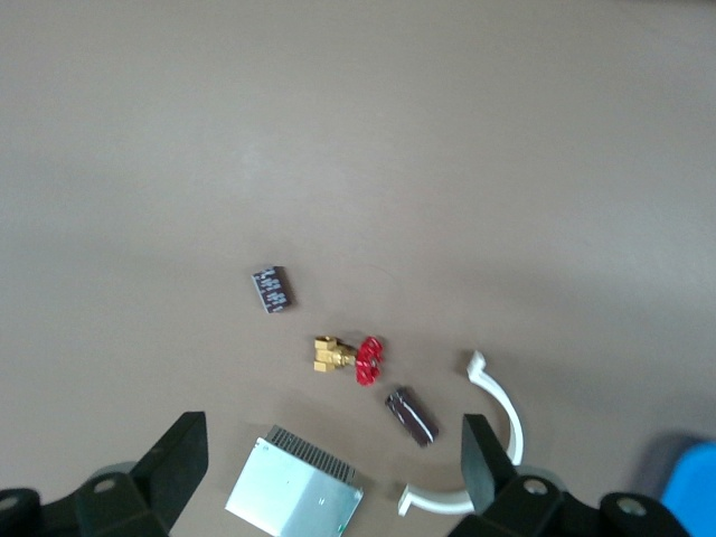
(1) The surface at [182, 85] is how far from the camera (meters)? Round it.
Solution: 0.48m
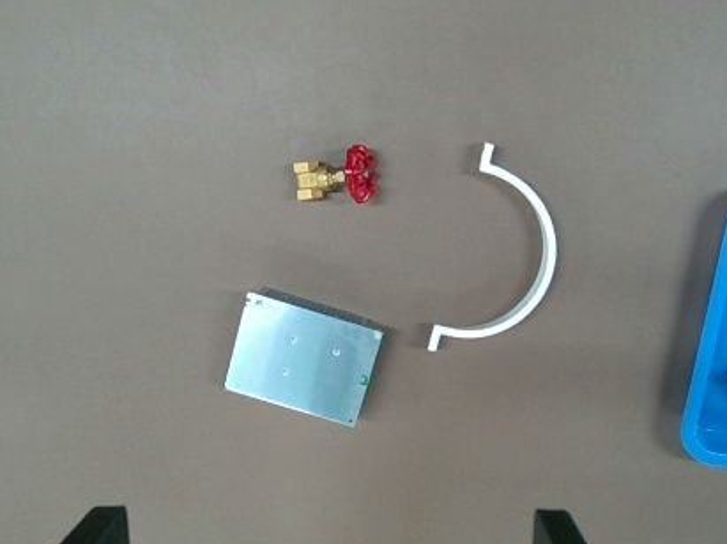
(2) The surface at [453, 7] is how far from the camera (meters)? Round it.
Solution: 0.61m
